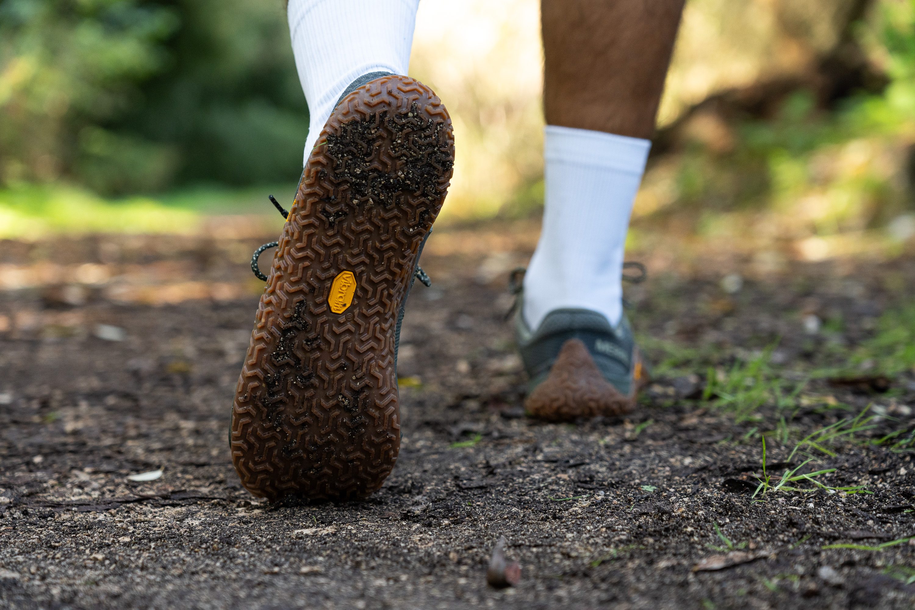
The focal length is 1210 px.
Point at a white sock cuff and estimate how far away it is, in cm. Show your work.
Pixel: (596, 149)
Opposite edges: (543, 141), (647, 157)
Size in the image = sqrt((647 - 543)^2 + (157 - 141)^2) = 105 px
Real size: about 8.3 cm
Distance = focal length * real size / size in the image = 1210 * 8.3 / 105 = 95.6 cm
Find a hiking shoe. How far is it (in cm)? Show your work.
Pixel: (343, 296)
Opposite edges: (292, 494), (402, 77)
Size in the image = sqrt((402 - 292)^2 + (494 - 77)^2) = 431 px
Real size: about 27.3 cm
Distance = focal length * real size / size in the image = 1210 * 27.3 / 431 = 76.6 cm
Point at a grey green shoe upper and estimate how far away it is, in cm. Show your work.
Pixel: (585, 330)
Opposite edges: (515, 333), (634, 355)
Size in the image = sqrt((634 - 515)^2 + (355 - 333)^2) = 121 px
Real size: about 9.7 cm
Distance = focal length * real size / size in the image = 1210 * 9.7 / 121 = 97.0 cm
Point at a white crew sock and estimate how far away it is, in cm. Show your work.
Pixel: (584, 222)
Opposite edges: (567, 306), (600, 133)
Size in the image = sqrt((600 - 567)^2 + (306 - 133)^2) = 176 px
Real size: about 14.2 cm
Distance = focal length * real size / size in the image = 1210 * 14.2 / 176 = 97.6 cm
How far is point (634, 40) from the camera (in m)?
0.947
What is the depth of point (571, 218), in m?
0.967
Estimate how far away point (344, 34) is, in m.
0.797
